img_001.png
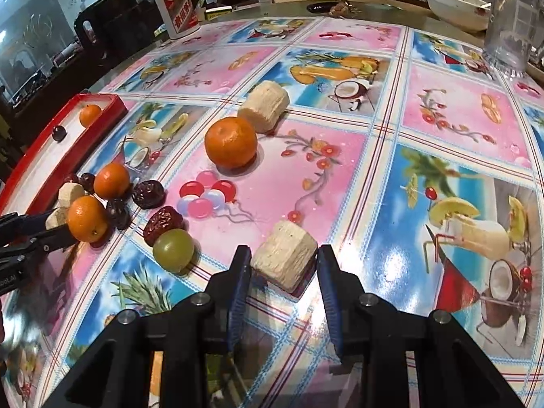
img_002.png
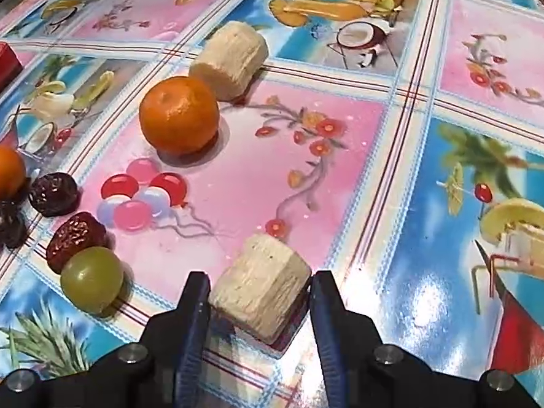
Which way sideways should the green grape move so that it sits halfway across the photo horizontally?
Right
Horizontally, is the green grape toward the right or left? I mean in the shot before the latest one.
Left
